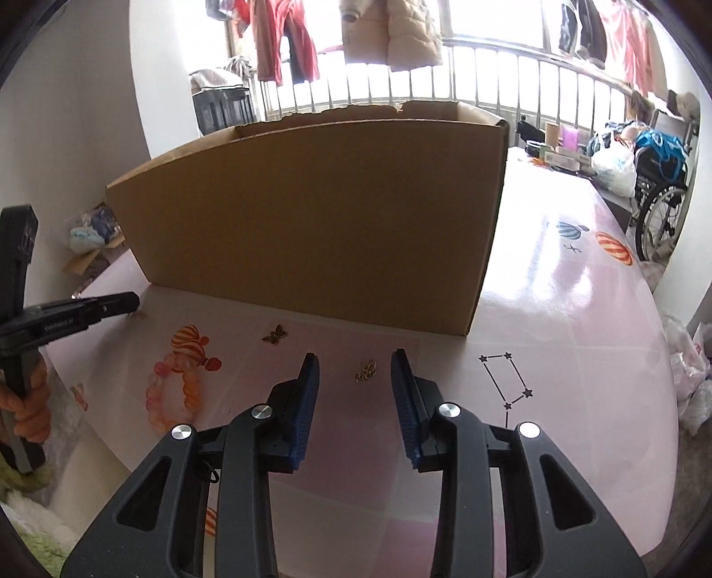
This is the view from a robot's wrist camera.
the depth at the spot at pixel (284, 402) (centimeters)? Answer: The camera is 8.2 centimeters from the spot at pixel (284, 402).
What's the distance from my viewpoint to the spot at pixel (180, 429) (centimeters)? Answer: Around 6.1 centimeters.
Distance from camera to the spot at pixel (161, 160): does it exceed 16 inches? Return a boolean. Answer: false
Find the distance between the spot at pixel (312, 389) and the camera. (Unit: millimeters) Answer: I'd say 97 millimeters.
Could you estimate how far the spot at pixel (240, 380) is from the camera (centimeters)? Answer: Maybe 14.3 centimeters.
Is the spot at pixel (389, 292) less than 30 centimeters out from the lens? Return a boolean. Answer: true
